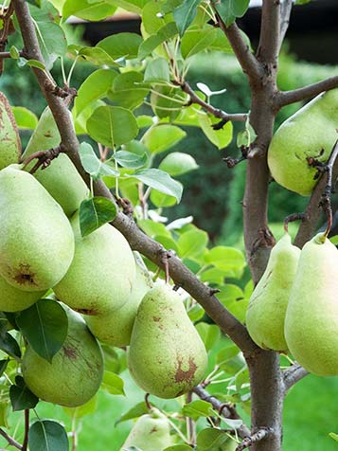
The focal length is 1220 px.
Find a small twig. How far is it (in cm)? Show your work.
Location: (212, 108)
Edge pixels: (180, 85), (244, 120)
Size in pixels = √((244 - 180)² + (120 - 85)²) = 73 px
Physical size ≈ 7.3 cm
Distance from the camera = focal length × physical size / size in pixels = 1220 × 7.3 / 73 = 122.0 cm
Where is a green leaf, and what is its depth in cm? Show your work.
Location: (44, 327)
Edge pixels: (40, 299), (50, 362)
Size in pixels = √((50 - 40)² + (362 - 299)²) = 64 px
Physical size ≈ 5.5 cm
Distance from the camera = focal length × physical size / size in pixels = 1220 × 5.5 / 64 = 104.8 cm
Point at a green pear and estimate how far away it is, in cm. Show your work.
Location: (273, 297)
Edge pixels: (261, 347), (287, 234)
Size in pixels = √((287 - 261)² + (347 - 234)²) = 116 px
Physical size ≈ 10.0 cm
Distance from the camera = focal length × physical size / size in pixels = 1220 × 10.0 / 116 = 105.2 cm
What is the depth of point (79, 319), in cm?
112.3
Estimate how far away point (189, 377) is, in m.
1.060
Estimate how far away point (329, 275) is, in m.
1.001
